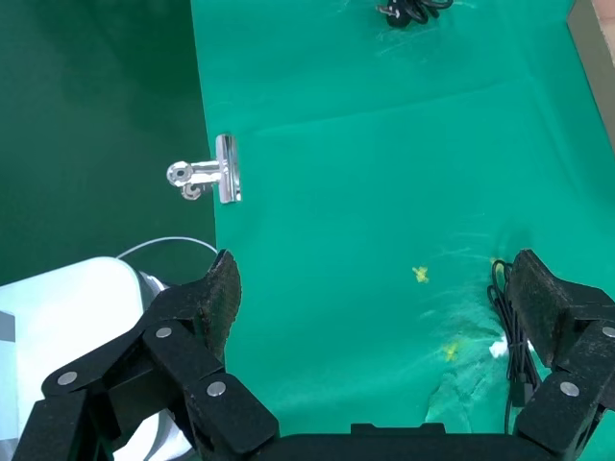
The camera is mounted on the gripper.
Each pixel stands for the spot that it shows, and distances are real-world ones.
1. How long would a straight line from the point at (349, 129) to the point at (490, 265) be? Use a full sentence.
The distance of the point at (349, 129) from the point at (490, 265) is about 18.9 centimeters.
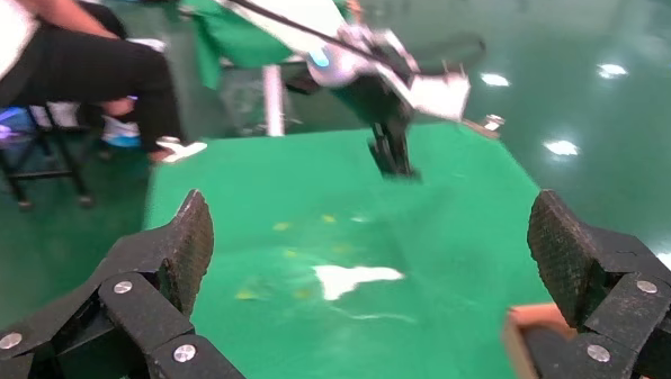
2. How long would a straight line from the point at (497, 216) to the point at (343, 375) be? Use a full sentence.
The distance of the point at (497, 216) from the point at (343, 375) is about 34.2 centimeters.
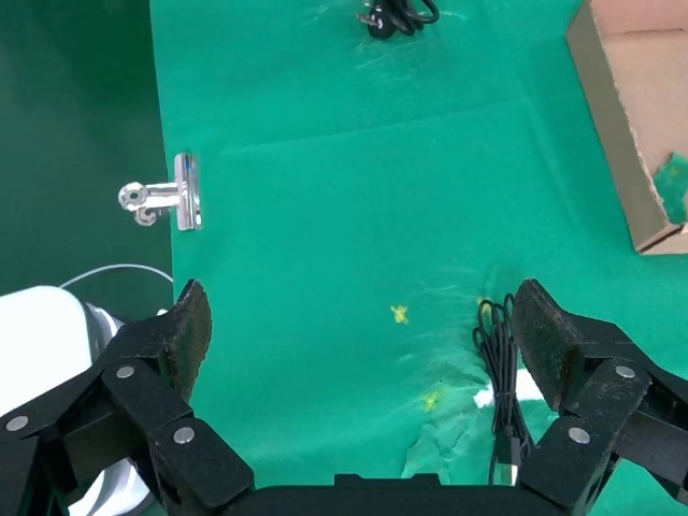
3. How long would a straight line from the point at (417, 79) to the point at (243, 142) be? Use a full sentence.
The distance of the point at (417, 79) from the point at (243, 142) is about 17.7 centimeters.
